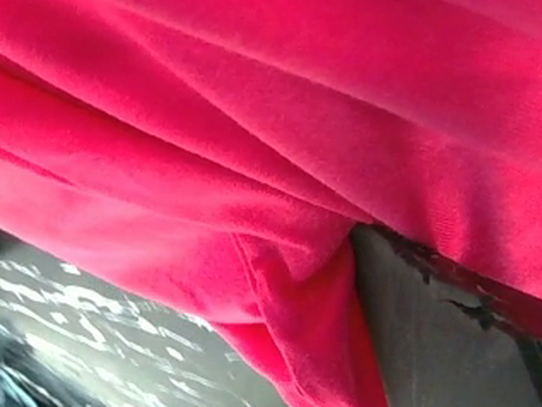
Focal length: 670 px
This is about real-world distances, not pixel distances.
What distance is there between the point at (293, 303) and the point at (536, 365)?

Somewhere around 7.1 cm.

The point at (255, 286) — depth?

15.1 cm.

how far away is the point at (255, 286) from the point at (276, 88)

The distance is about 5.3 cm.

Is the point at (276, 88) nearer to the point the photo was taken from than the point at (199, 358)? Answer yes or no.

Yes

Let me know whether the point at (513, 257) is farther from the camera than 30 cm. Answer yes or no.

No

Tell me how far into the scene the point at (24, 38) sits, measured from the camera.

It's about 11.8 cm away.

